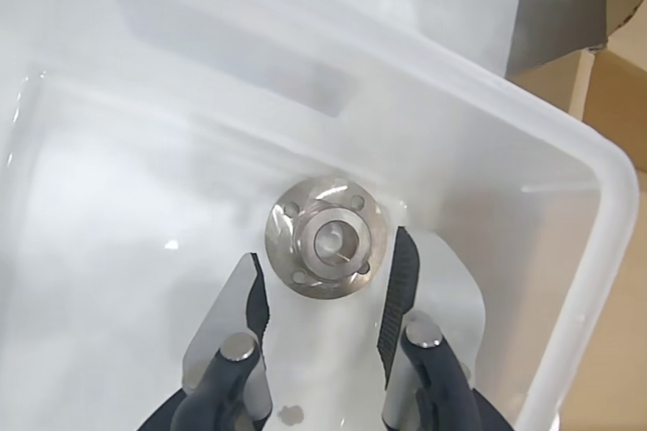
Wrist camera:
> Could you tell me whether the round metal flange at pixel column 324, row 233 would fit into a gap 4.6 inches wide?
Yes.
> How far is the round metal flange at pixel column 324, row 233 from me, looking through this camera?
Looks like 155 millimeters.
